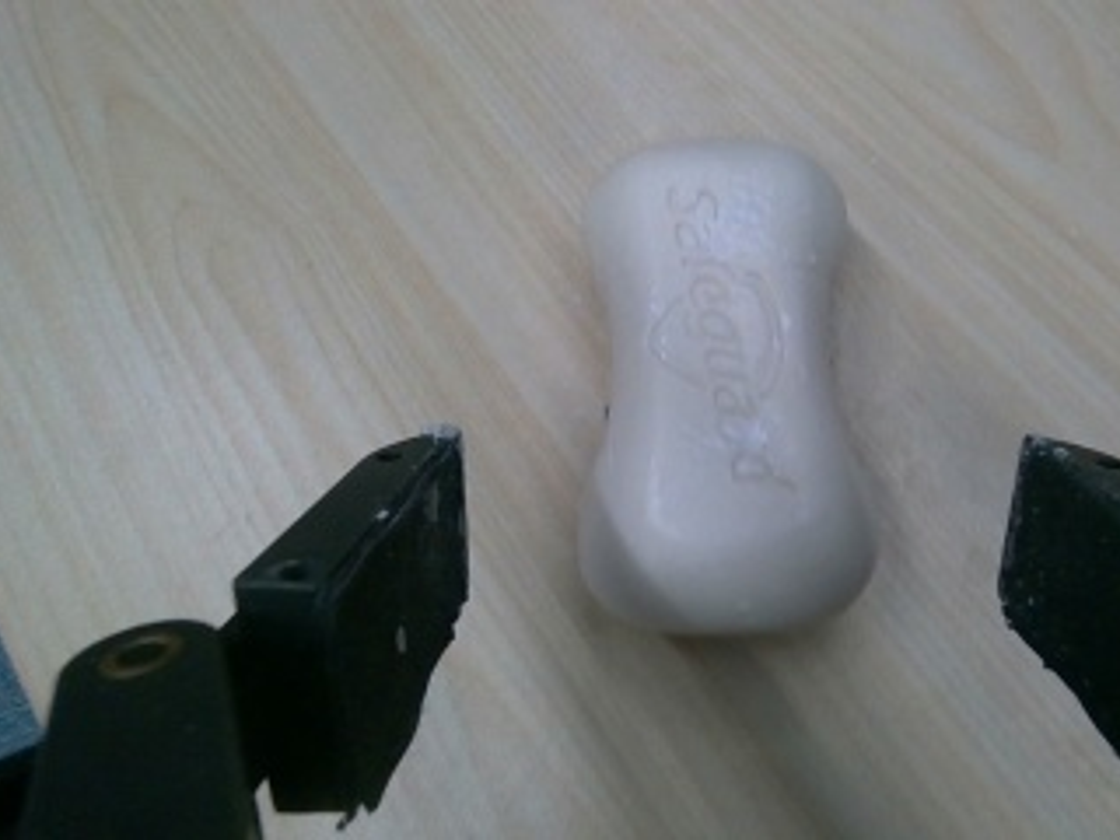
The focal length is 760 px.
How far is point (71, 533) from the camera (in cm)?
15.1
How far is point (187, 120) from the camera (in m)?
0.179
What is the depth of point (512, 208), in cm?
17.1
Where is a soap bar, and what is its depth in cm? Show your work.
Location: (726, 393)
Opposite edges: (728, 141), (728, 635)
Size in pixels = 635 - 141 = 494 px
Physical size ≈ 8.8 cm
Depth = focal length · physical size / size in pixels = 760 · 8.8 / 494 = 13.5 cm
